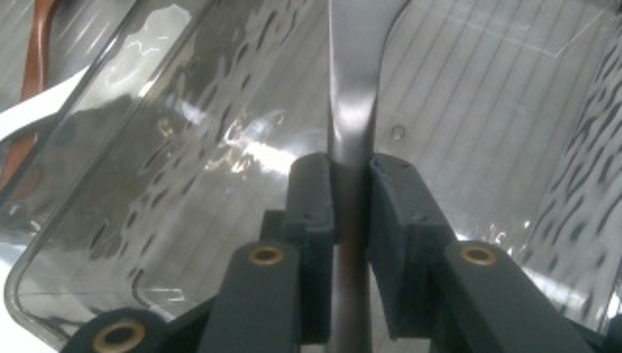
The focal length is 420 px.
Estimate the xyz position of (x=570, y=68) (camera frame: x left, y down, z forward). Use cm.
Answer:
(-13.3, -5.5, 21.2)

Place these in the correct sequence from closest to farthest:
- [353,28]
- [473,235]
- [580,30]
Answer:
[353,28] → [473,235] → [580,30]

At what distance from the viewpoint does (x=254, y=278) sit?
0.207 feet

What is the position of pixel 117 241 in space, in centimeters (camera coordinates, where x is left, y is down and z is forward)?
(7.5, 2.5, 16.3)

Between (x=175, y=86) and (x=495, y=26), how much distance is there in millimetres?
169

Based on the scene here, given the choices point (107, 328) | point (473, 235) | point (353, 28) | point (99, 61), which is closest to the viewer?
point (107, 328)

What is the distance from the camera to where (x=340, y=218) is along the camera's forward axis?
9.4 centimetres

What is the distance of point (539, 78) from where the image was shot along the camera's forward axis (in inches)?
8.31

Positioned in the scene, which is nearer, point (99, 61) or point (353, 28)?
point (353, 28)

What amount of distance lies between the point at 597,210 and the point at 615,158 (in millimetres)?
21

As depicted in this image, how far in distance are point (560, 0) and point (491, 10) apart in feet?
0.125

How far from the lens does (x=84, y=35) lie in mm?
232

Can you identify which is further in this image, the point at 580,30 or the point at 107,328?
the point at 580,30

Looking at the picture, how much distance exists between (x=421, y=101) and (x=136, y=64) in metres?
0.133

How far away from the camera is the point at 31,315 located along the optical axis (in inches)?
4.77

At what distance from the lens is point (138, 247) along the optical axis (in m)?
0.184

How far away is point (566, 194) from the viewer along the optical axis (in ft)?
0.571

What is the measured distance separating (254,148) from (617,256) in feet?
0.495

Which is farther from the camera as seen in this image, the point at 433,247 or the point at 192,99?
the point at 192,99

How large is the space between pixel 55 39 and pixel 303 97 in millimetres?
145

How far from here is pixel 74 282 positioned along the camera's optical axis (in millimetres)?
147

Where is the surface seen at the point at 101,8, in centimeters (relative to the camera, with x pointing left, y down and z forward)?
(12.0, -9.6, 23.6)

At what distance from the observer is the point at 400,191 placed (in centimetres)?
8.3
